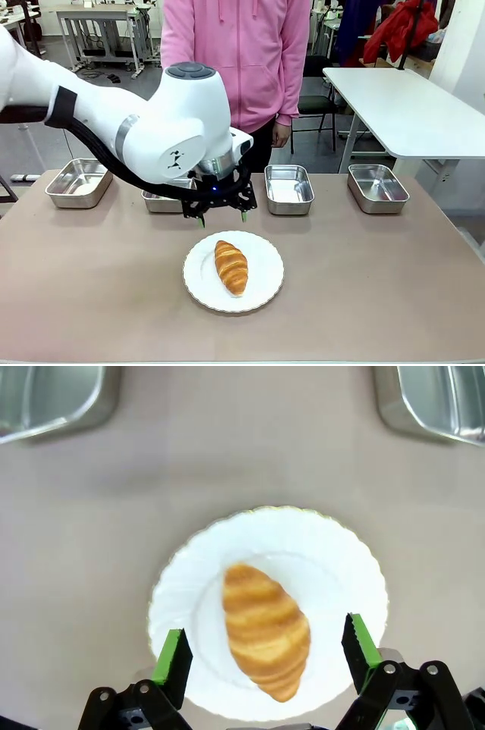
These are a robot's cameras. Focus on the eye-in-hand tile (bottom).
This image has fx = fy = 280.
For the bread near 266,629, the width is 0.068 metres.
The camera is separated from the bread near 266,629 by 0.205 metres.
